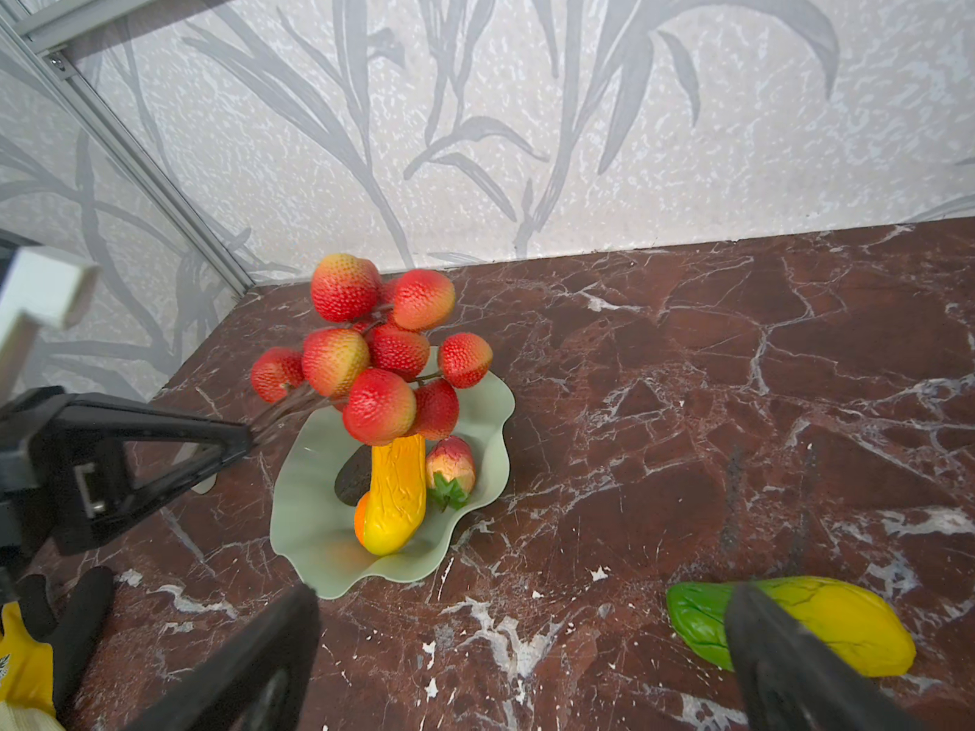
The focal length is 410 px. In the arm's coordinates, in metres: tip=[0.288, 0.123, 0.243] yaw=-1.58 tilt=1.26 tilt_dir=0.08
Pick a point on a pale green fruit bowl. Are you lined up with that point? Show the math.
Pale green fruit bowl: at (311, 524)
Where the gripper would land if lowered straight down: (617, 728)
Error right in the picture ≈ -0.235 m
Error up in the picture ≈ 0.133 m
Picture right, in the arm's axes = (cos(yaw), sin(yaw)) = (cos(-1.58), sin(-1.58)) = (-0.009, -1.000)
Picture up, in the arm's axes = (-sin(yaw), cos(yaw)) = (1.000, -0.009)
Move = error right × picture right + error up × picture up = -0.235 × (-0.009, -1.000) + 0.133 × (1.000, -0.009) = (0.135, 0.234) m
Goal = tip + move = (0.288, 0.123) + (0.135, 0.234) = (0.423, 0.357) m
Length of the move = √(0.135² + 0.234²) = 0.270 m
Lined up (within 0.02 m)? 0.270 ≥ 0.02, so no
